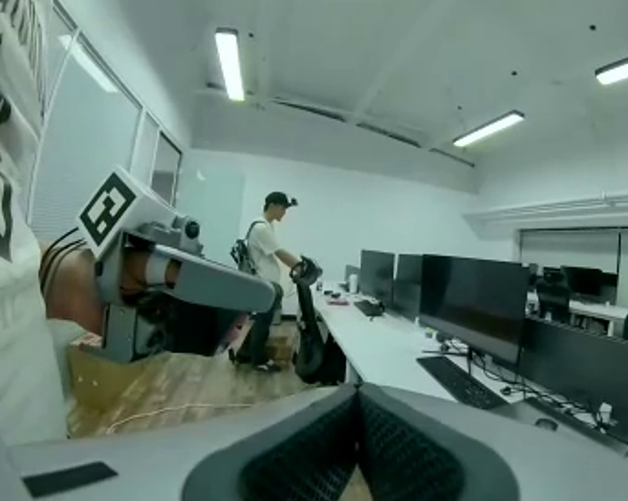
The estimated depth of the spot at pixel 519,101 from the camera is 282.9 cm.
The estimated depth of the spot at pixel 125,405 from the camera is 169.4 cm.
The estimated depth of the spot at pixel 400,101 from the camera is 376.5 cm.
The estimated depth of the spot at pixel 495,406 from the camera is 64.9 cm.
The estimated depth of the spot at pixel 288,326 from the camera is 369.7 cm.
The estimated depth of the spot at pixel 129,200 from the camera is 21.3 cm.
